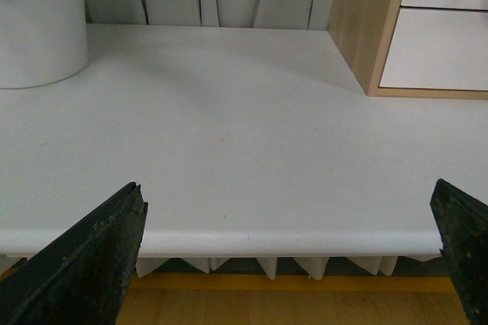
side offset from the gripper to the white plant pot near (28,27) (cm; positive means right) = -26.6
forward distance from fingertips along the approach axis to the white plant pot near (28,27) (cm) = 32.5
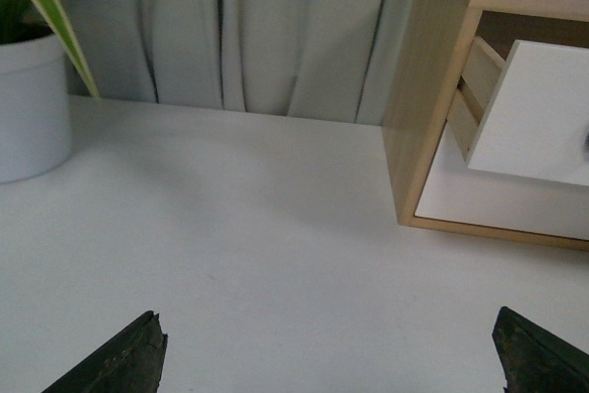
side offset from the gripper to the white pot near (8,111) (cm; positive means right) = -27.3
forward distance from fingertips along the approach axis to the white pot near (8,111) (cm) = 31.4
